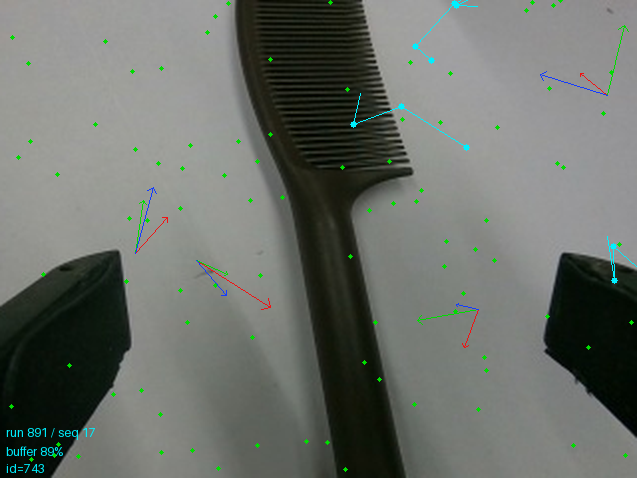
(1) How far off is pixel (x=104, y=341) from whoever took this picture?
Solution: 3 in
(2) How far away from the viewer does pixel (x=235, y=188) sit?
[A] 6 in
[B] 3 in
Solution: [A]
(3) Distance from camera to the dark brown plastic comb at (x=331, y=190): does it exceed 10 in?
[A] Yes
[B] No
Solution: [B]
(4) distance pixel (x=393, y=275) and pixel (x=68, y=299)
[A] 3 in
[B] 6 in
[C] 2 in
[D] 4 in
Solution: [D]
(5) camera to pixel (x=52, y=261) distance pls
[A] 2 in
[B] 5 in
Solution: [B]
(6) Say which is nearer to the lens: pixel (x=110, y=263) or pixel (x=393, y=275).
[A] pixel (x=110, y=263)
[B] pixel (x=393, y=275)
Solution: [A]
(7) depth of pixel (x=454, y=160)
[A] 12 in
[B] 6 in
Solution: [B]
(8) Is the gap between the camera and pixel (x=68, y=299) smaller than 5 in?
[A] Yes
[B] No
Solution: [A]
